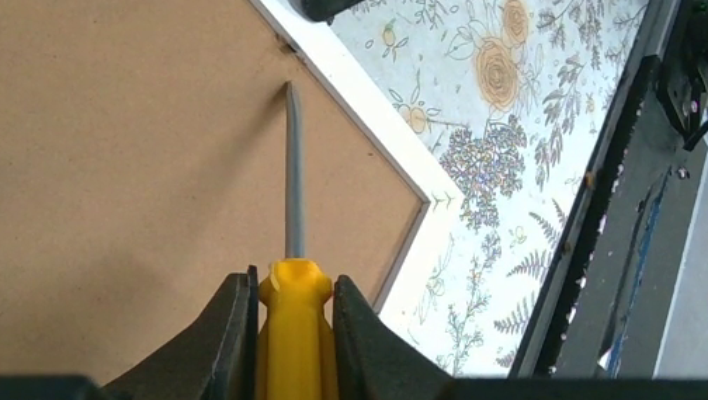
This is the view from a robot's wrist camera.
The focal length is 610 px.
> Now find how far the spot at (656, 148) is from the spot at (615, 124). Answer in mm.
66 millimetres
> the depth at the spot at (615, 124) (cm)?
45 centimetres
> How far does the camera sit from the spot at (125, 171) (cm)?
17 centimetres
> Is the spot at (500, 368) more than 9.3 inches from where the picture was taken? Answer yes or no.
Yes
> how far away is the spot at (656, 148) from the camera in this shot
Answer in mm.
495 millimetres
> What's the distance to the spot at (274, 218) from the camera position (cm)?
21 centimetres
